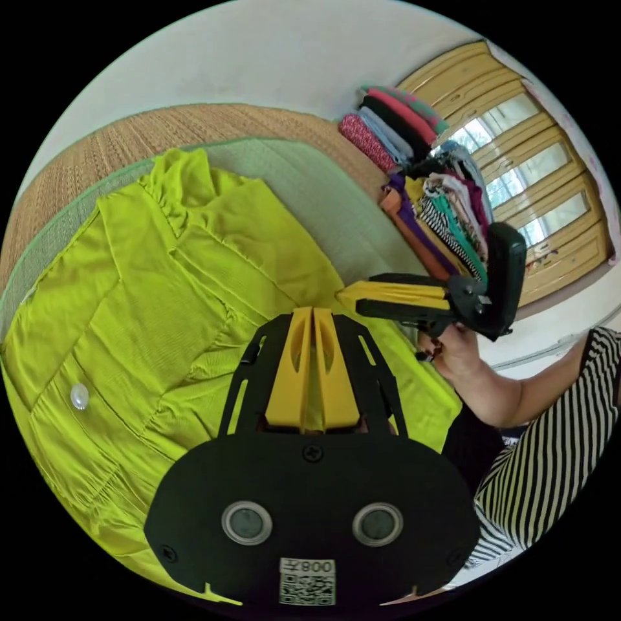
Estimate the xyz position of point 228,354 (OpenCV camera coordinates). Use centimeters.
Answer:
(-7.1, 3.2, 14.1)

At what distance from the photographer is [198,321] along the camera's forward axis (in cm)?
13.6

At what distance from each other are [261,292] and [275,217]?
0.379ft

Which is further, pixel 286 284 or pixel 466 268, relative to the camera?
pixel 466 268

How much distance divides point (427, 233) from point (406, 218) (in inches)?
2.94

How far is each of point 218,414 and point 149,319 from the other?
0.096 metres

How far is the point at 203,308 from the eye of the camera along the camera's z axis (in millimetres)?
141

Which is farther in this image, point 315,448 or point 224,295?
point 224,295

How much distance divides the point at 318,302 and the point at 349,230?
0.581ft

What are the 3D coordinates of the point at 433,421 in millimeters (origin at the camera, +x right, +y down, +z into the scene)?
(236, 204, 273)

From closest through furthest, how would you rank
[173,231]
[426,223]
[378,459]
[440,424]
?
[378,459], [173,231], [440,424], [426,223]

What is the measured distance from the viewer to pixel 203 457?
4.2 cm

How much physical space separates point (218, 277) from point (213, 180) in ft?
0.459

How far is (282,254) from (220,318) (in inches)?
4.04

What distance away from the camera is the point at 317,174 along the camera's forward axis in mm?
321

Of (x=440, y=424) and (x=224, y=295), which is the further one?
(x=440, y=424)

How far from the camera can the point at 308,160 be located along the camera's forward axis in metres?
0.325

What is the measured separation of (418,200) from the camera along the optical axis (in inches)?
17.16

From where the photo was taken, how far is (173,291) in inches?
5.04

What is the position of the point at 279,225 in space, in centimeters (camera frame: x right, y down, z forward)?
(-4.4, -11.8, 21.6)

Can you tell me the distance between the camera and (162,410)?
10.0 cm

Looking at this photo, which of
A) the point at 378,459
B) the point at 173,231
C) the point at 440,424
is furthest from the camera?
the point at 440,424

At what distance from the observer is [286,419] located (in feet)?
0.201
